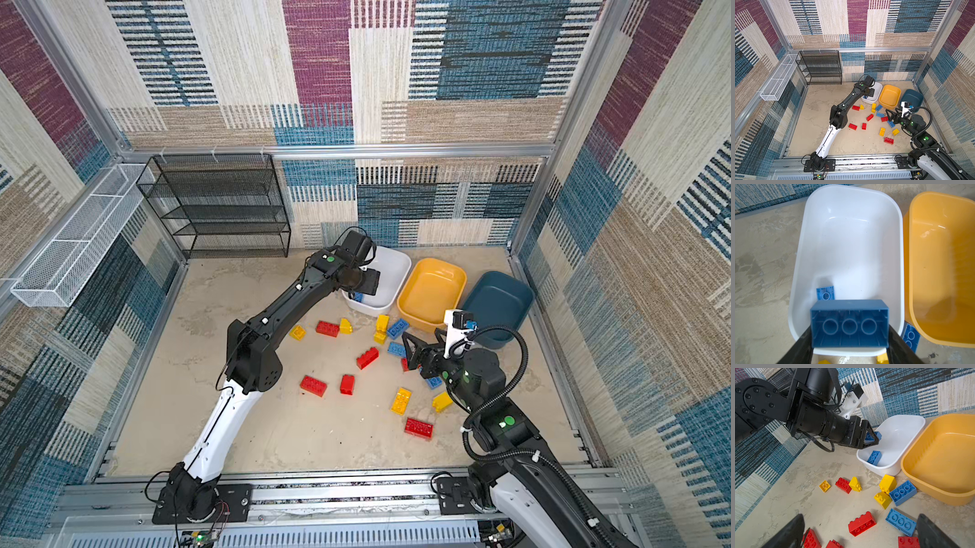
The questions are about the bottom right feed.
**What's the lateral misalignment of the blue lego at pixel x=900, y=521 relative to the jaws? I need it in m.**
0.095 m right

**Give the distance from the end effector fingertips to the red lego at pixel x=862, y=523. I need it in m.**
0.229 m

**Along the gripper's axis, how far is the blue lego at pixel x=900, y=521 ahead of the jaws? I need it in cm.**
12.4 cm

